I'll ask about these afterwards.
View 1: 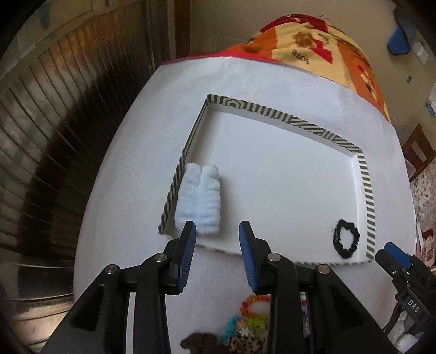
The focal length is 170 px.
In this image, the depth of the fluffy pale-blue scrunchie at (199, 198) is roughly 7.0 inches.
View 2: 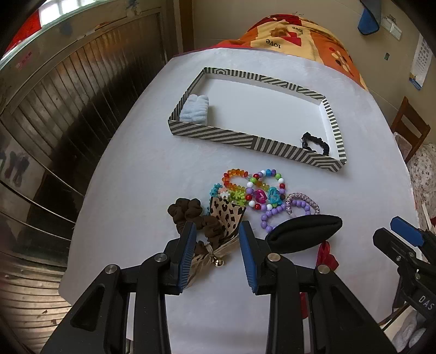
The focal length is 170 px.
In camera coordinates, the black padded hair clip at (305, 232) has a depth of 7.0 inches.
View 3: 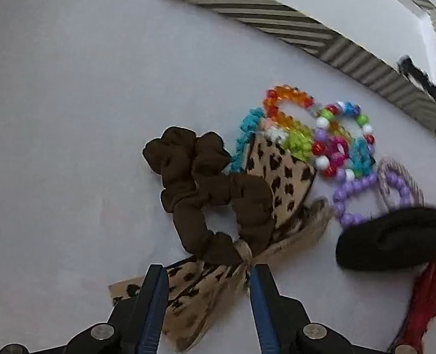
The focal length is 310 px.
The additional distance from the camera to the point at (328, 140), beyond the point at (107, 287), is 2.0 inches.
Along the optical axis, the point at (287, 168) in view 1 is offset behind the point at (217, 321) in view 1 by 3.6 inches.
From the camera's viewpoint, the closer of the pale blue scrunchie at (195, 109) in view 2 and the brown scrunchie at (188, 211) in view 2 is the brown scrunchie.
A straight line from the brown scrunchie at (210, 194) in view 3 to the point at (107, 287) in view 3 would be 3.0 inches long.
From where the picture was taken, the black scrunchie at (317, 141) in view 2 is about 11.5 inches away.
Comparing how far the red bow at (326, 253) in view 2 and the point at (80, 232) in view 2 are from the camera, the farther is the point at (80, 232) in view 2.
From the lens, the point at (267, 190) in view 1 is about 9.1 inches away.
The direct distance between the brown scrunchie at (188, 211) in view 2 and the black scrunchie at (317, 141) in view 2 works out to 11.0 inches.
